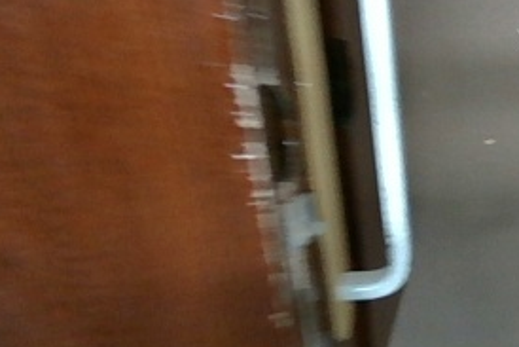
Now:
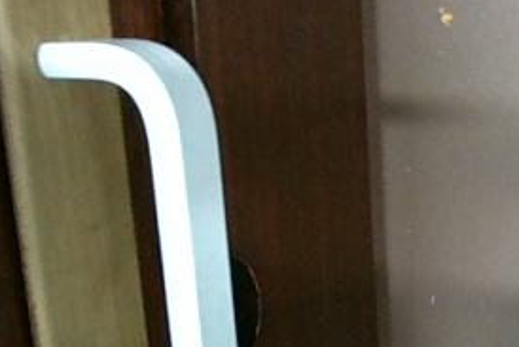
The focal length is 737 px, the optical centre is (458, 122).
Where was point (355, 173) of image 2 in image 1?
hidden
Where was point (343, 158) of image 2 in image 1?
out of view
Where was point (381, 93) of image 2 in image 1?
out of view
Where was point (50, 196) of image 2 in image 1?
out of view
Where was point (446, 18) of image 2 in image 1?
out of view
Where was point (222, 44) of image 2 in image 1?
out of view
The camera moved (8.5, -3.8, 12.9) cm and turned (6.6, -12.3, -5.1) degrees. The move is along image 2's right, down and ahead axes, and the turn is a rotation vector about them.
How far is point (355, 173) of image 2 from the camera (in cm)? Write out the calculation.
Match in image 1: hidden, so can't triangulate
Depth ≈ 28.3 cm
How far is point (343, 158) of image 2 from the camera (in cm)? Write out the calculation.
Match in image 1: out of view, so can't triangulate
Depth ≈ 27.1 cm
